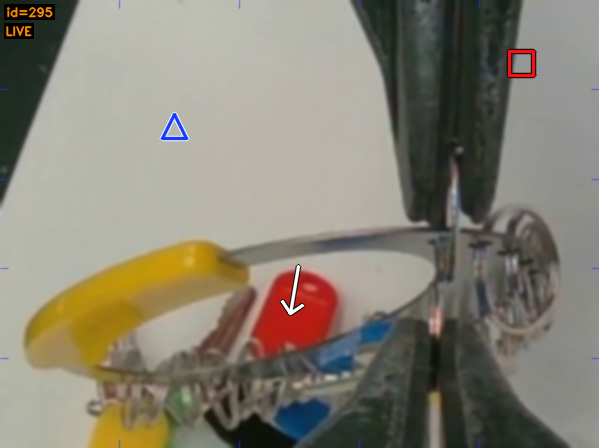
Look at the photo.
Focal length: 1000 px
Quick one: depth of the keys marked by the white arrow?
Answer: roughly 12.7 inches
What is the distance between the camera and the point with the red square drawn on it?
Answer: roughly 15.1 inches
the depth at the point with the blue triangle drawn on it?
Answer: roughly 13.5 inches
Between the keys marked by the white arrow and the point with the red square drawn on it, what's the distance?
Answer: roughly 5.6 inches
